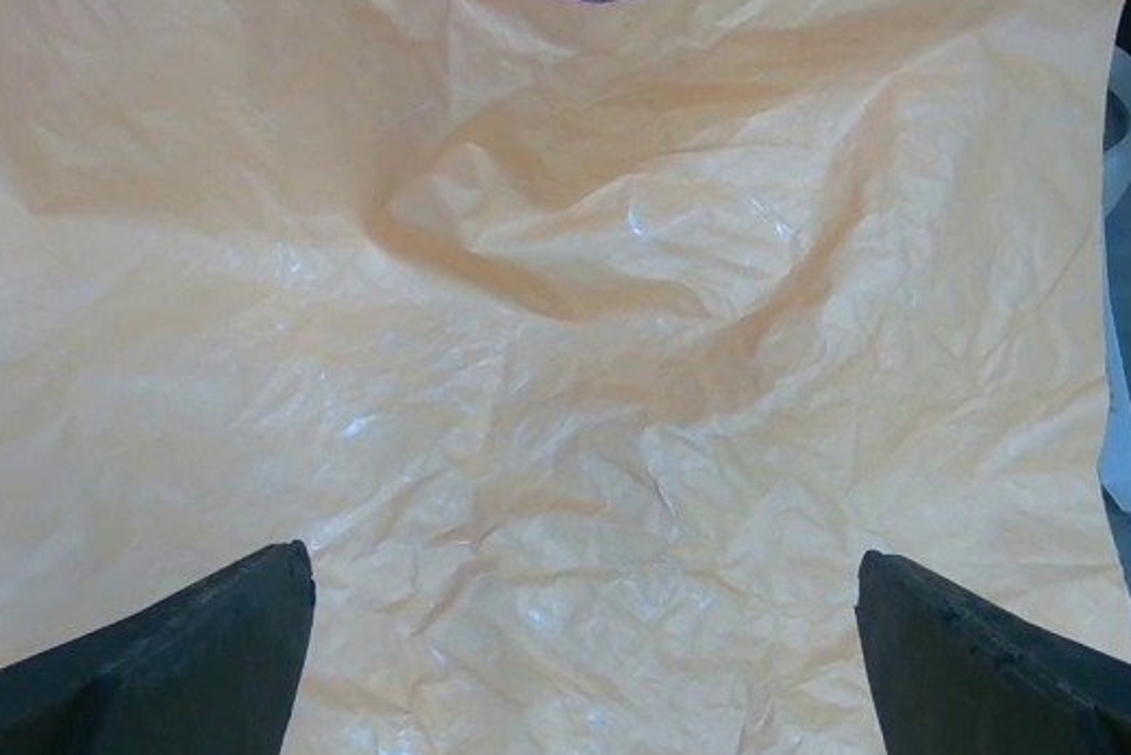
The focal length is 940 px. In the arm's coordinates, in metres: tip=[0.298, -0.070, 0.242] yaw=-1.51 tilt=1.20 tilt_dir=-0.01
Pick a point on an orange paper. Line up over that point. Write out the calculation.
Orange paper: pixel (542, 296)
Where the gripper would land: (478, 682)
Gap right in the image: about 0.020 m
Gap up in the image: about 0.156 m
Image right, in the arm's axes = (cos(yaw), sin(yaw)) = (cos(-1.51), sin(-1.51)) = (0.061, -0.998)
Image up, in the arm's axes = (-sin(yaw), cos(yaw)) = (0.998, 0.061)
Move = gap right * image right + gap up * image up = 0.020 * (0.061, -0.998) + 0.156 * (0.998, 0.061) = (0.157, -0.010) m
New position = tip + move = (0.298, -0.070) + (0.157, -0.010) = (0.455, -0.080) m
Length of the move = sqrt(0.157^2 + (-0.010)^2) = 0.157 m
Lined up to begin with (within 0.02 m)? 0.157 >= 0.02, so no
